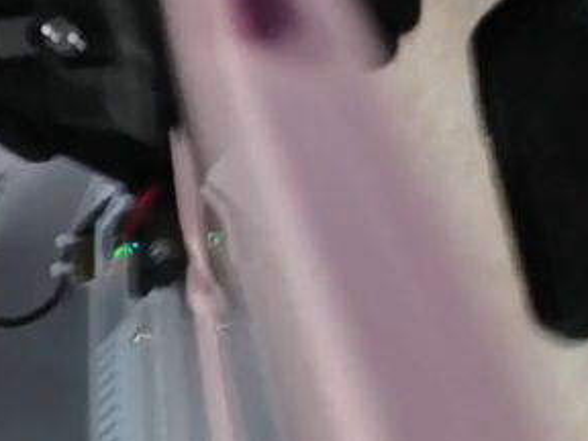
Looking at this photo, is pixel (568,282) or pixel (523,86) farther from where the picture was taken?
Seen from the camera, of pixel (568,282) and pixel (523,86) the further one is pixel (523,86).
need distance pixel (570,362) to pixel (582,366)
Measured point to point, pixel (570,362) and pixel (582,366) are 0.5 cm apart.
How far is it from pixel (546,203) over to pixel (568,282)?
As the crow flies, pixel (546,203) to pixel (568,282) is 3.4 cm.
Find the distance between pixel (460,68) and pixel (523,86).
From pixel (460,68) to pixel (523,86) it is 4.8 cm.
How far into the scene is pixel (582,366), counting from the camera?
From the viewpoint of this photo, pixel (582,366) is 31.4 cm away.
